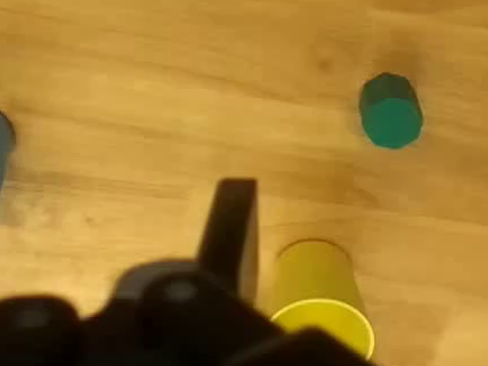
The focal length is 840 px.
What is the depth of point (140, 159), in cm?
58.8
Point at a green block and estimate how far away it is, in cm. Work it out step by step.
Position in the image: (390, 111)
Opposite edges: (381, 75), (399, 148)
Size in pixels = √((399 − 381)² + (148 − 75)²) = 75 px
True size ≈ 5.0 cm
Distance from the camera = focal length × true size ÷ size in pixels = 840 × 5.0 ÷ 75 = 56.0 cm
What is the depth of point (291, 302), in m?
0.553
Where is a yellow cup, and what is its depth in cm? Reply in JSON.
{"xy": [314, 291], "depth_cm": 55.5}
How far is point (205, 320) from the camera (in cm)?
10.9
